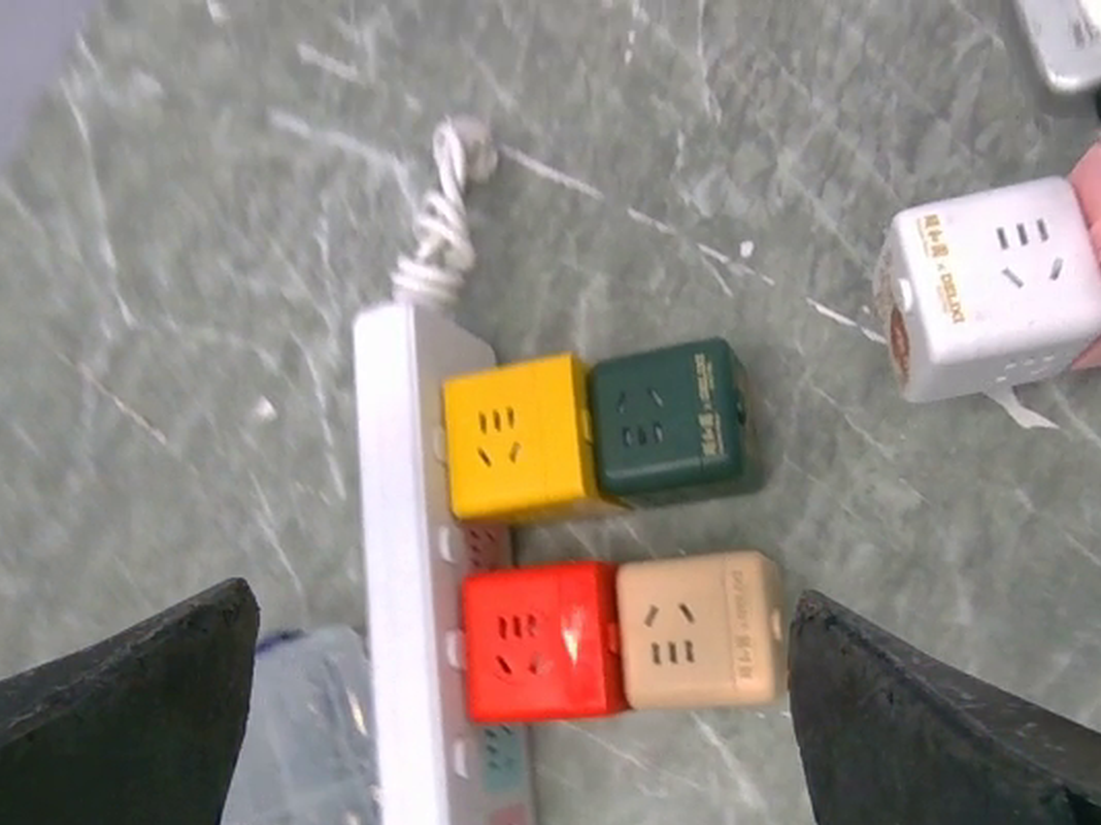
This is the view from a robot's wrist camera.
Operator: If we want the dark green cube near (673, 427) and the white plug near (994, 304) less likely to touch, which way should the white plug near (994, 304) be nudged sideways in the picture, right or left?
Robot: right
Operator: A person stands opposite the camera, facing it. Is 'reach right from the white plug near (994, 304)' the right advice for getting the yellow cube near (520, 465)?
Robot: yes
Operator: With y measured upward from the image's bottom edge, which of the white plug near (994, 304) or the yellow cube near (520, 465) comes first when sorting by y descending?
Robot: the white plug
